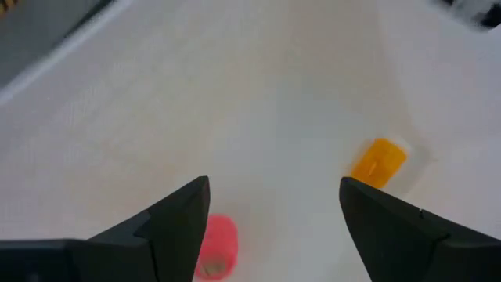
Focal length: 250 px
Along the gripper's pointing direction, how far is the fingertip plane from the pink cube at (x=215, y=244) in centimeters? 16.6
Along the approach axis only, how far from the fingertips to the orange bottle at (x=377, y=161) in centimeters? 22.9
Relative to the claw's center line in the wrist camera, how far up or down is the pink cube at (x=215, y=244) in centimeters? Use signs: + is down. +17.9
In image terms, is the orange bottle at (x=377, y=161) left of the end effector? Reply YES or NO. NO
